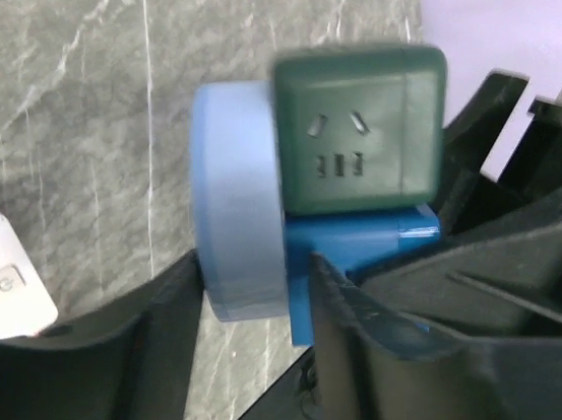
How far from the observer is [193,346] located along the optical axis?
0.131 meters

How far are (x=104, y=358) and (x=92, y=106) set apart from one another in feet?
0.789

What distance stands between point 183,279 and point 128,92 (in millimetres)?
206

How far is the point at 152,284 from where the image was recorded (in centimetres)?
10.7

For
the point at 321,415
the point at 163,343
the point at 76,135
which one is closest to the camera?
the point at 163,343

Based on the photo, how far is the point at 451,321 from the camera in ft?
0.503

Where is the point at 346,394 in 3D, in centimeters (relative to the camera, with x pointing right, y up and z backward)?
(1.2, -3.3, -7.1)

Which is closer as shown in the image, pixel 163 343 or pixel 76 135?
pixel 163 343

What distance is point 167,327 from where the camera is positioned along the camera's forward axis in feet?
0.323

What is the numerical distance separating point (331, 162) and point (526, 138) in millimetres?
132

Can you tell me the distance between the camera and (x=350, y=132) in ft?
0.422

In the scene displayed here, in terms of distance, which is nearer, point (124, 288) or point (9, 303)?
point (9, 303)

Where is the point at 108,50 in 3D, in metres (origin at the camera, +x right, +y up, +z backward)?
(-0.116, 0.107, -0.263)

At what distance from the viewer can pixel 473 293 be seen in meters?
0.148

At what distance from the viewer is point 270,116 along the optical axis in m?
0.144

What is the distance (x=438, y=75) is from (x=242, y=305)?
3.98 inches

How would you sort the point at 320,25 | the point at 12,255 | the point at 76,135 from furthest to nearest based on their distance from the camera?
the point at 320,25 > the point at 76,135 > the point at 12,255

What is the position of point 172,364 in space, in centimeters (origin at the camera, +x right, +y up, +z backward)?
(-2.9, -4.1, -10.3)

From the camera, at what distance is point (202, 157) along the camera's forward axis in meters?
0.135

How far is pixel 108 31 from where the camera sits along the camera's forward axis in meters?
0.261

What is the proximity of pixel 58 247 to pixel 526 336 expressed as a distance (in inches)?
10.54

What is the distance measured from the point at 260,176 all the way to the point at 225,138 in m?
0.020

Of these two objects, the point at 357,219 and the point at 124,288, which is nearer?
the point at 357,219
